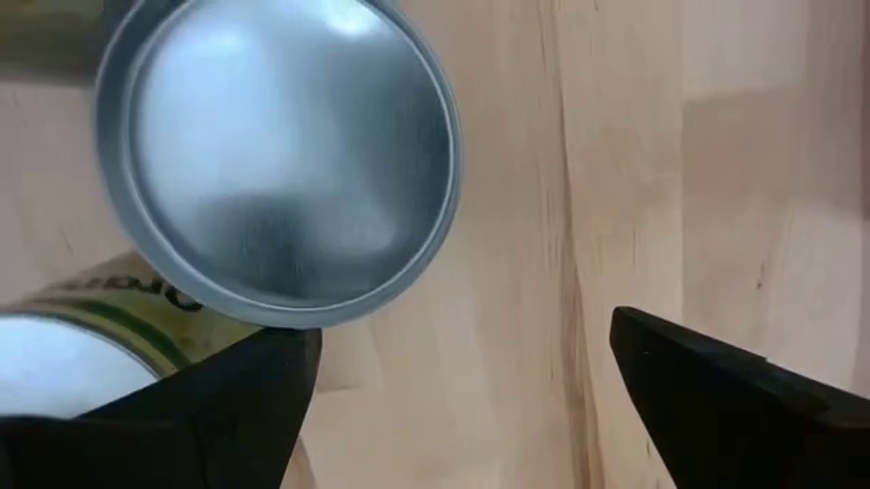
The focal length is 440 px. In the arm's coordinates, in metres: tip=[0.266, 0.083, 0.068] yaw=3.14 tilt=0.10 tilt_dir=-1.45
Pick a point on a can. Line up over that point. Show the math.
Can: pixel (106, 332)
Going straight down, the gripper lands at: (459, 242)
Error right in the image ≈ -0.081 m
Error up in the image ≈ 0.004 m
Image right, in the arm's axes = (cos(yaw), sin(yaw)) = (cos(3.14), sin(3.14)) = (-1.000, 0.002)
Image up, in the arm's axes = (-sin(yaw), cos(yaw)) = (-0.002, -1.000)
Move = error right * image right + error up * image up = -0.081 * (-1.000, 0.002) + 0.004 * (-0.002, -1.000) = (0.081, -0.004) m
Target = tip + move = (0.266, 0.083) + (0.081, -0.004) = (0.347, 0.079) m
Length of the move = sqrt(0.081^2 + (-0.004)^2) = 0.081 m
Lined up before moving (within 0.02 m)? 0.081 >= 0.02, so no
